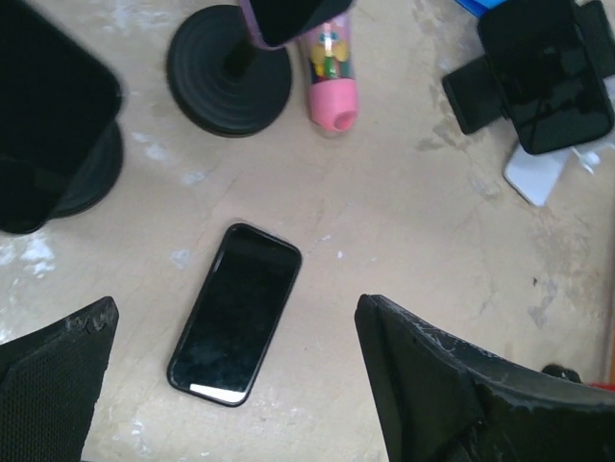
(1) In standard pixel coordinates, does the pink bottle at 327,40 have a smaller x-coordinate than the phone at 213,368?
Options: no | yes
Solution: no
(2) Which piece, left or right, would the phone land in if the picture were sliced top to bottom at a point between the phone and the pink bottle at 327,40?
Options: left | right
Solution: left
